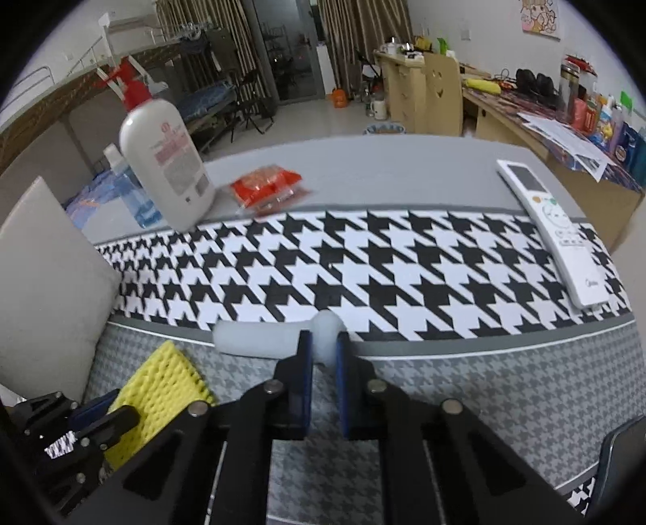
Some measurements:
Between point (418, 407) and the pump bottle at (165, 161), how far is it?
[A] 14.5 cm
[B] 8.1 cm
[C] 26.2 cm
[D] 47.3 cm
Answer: [C]
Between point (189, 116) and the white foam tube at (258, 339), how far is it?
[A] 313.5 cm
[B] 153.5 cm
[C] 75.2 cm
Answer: [A]
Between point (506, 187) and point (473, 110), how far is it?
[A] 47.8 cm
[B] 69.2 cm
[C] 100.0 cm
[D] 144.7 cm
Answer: [B]
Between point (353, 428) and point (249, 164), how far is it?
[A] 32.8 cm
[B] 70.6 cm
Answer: [A]
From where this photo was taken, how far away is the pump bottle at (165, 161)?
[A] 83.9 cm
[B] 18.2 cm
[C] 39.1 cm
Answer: [B]
